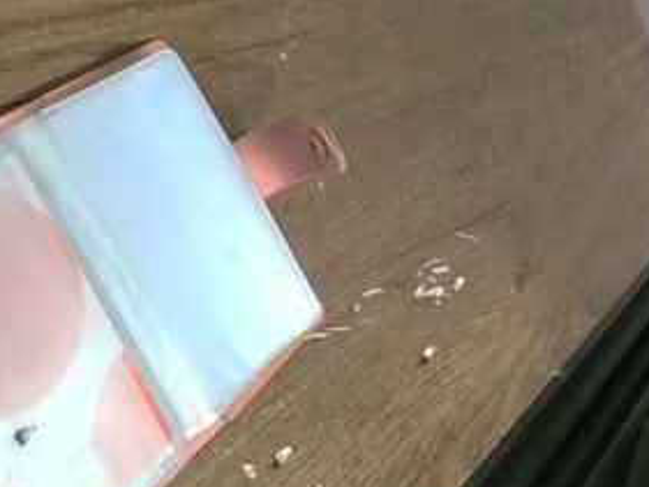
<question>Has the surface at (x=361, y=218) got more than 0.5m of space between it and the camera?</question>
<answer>no</answer>
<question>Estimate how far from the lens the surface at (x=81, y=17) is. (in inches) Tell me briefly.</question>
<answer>From the lens, the surface at (x=81, y=17) is about 10.2in away.</answer>
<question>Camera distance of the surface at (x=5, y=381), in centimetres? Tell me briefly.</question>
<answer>The estimated depth of the surface at (x=5, y=381) from the camera is 20.1cm.</answer>
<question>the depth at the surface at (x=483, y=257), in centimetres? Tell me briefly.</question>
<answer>Relative to the camera, the surface at (x=483, y=257) sits at a depth of 40.3cm.</answer>
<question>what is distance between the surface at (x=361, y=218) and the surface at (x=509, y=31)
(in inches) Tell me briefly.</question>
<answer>The actual distance between the surface at (x=361, y=218) and the surface at (x=509, y=31) is close to 7.7in.</answer>
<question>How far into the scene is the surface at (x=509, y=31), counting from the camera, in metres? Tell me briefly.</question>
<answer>The surface at (x=509, y=31) has a depth from the camera of 0.487m.</answer>
